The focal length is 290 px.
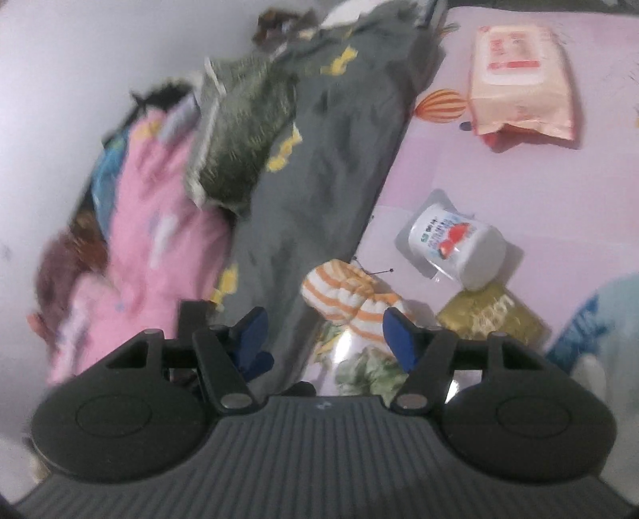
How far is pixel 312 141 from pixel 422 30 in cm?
25.0

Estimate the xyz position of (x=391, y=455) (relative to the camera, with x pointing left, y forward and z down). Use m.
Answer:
(-0.012, 0.042, 0.037)

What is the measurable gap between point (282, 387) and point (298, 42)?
0.793 m

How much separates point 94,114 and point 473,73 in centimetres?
227.5

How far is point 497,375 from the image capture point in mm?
60

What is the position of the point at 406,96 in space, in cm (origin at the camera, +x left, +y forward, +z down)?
(-10.4, 33.9, -18.8)

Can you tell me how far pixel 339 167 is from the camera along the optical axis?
1.083 ft

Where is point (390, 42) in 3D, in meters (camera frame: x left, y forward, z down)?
(-0.096, 0.359, -0.297)

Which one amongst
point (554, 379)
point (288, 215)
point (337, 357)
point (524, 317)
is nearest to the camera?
point (554, 379)

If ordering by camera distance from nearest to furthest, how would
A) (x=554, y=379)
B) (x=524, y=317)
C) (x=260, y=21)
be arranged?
(x=554, y=379) → (x=524, y=317) → (x=260, y=21)

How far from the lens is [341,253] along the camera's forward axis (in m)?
0.315

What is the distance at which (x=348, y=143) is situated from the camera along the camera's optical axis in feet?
1.104

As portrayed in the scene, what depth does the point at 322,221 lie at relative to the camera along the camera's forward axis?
0.324 metres

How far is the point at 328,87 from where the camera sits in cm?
37.4

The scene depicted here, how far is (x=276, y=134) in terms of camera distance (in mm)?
497

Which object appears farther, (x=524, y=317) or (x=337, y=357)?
(x=337, y=357)

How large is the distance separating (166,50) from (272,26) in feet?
3.041

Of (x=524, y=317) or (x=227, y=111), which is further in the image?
(x=227, y=111)

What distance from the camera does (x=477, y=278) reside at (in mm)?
195

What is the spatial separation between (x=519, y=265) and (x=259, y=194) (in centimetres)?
31.5

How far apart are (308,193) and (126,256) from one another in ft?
1.589

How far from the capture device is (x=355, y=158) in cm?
33.1

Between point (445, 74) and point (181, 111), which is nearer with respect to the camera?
point (445, 74)
